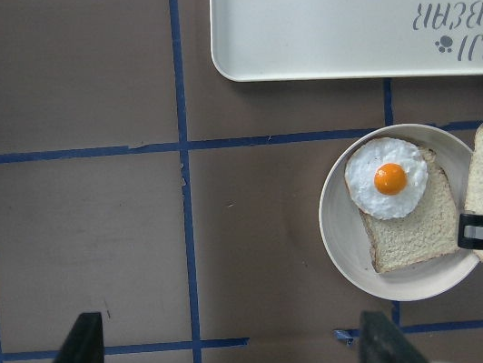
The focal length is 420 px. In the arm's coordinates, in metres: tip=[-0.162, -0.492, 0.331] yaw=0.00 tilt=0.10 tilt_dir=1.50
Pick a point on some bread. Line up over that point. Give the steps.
Bread: pixel (423, 236)
Going straight down, the gripper lands at: (206, 216)
Error right in the image ≈ 0.244 m
Error up in the image ≈ -0.025 m
Image right, in the arm's axes = (cos(yaw), sin(yaw)) = (cos(0.00), sin(0.00)) = (1.000, 0.000)
Image up, in the arm's axes = (-sin(yaw), cos(yaw)) = (0.000, 1.000)
Move = error right × image right + error up × image up = 0.244 × (1.000, 0.000) + (-0.025) × (0.000, 1.000) = (0.244, -0.025) m
Goal = tip + move = (-0.162, -0.492) + (0.244, -0.025) = (0.082, -0.517) m
Distance to move = √(0.244² + (-0.025)²) = 0.245 m
Lined up before moving (within 0.02 m)? 0.245 ≥ 0.02, so no
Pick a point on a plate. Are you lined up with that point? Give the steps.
Plate: pixel (425, 279)
Going straight down, the gripper lands at: (206, 216)
Error right in the image ≈ 0.250 m
Error up in the image ≈ -0.077 m
Image right, in the arm's axes = (cos(yaw), sin(yaw)) = (cos(0.00), sin(0.00)) = (1.000, 0.000)
Image up, in the arm's axes = (-sin(yaw), cos(yaw)) = (0.000, 1.000)
Move = error right × image right + error up × image up = 0.250 × (1.000, 0.000) + (-0.077) × (0.000, 1.000) = (0.250, -0.077) m
Goal = tip + move = (-0.162, -0.492) + (0.250, -0.077) = (0.088, -0.569) m
Distance to move = √(0.250² + (-0.077)²) = 0.262 m
Lined up (within 0.02 m)? 0.262 ≥ 0.02, so no
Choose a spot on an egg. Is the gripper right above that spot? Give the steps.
Egg: pixel (387, 175)
Going straight down, the gripper lands at: (206, 216)
Error right in the image ≈ 0.195 m
Error up in the image ≈ 0.045 m
Image right, in the arm's axes = (cos(yaw), sin(yaw)) = (cos(0.00), sin(0.00)) = (1.000, 0.000)
Image up, in the arm's axes = (-sin(yaw), cos(yaw)) = (0.000, 1.000)
Move = error right × image right + error up × image up = 0.195 × (1.000, 0.000) + 0.045 × (0.000, 1.000) = (0.195, 0.045) m
Goal = tip + move = (-0.162, -0.492) + (0.195, 0.045) = (0.033, -0.447) m
Distance to move = √(0.195² + 0.045²) = 0.200 m
Lined up (within 0.02 m)? 0.200 ≥ 0.02, so no
